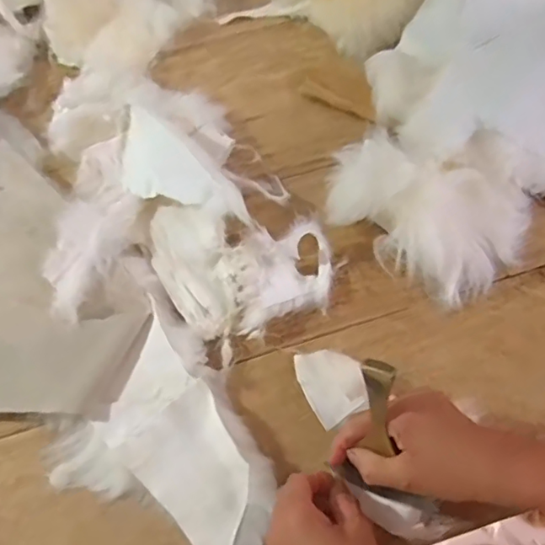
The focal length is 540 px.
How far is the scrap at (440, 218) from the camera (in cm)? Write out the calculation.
Opposite edges: (326, 218), (531, 218)
Actual size ≈ 19.7 cm
Apparent size = 531 − 326 = 205 px
Distance from the camera = focal length × actual size / apparent size = 540 × 19.7 / 205 = 51.9 cm
